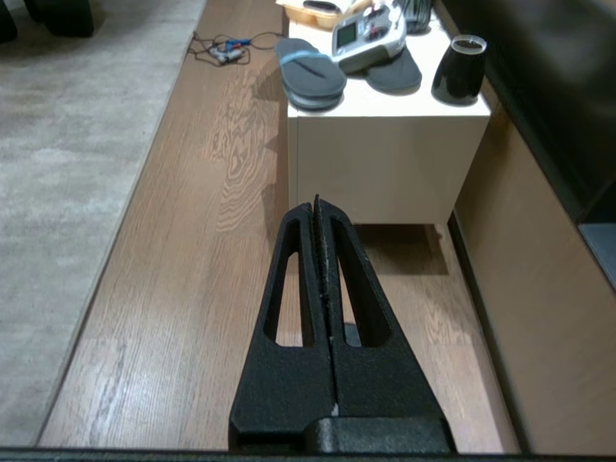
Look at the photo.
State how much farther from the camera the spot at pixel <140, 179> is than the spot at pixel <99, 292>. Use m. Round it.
Just about 0.3 m.
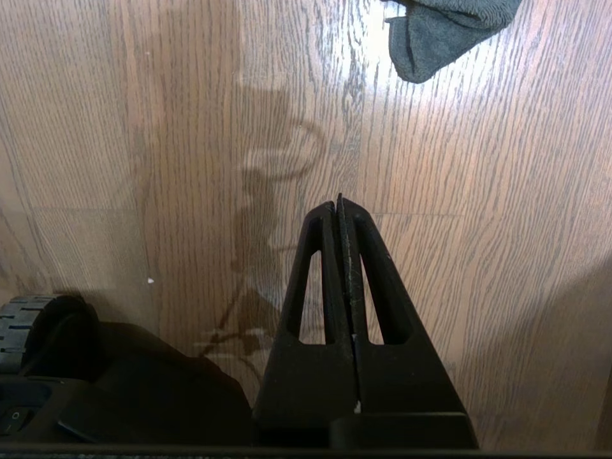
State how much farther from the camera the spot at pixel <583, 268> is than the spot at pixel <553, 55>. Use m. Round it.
Just about 0.1 m.
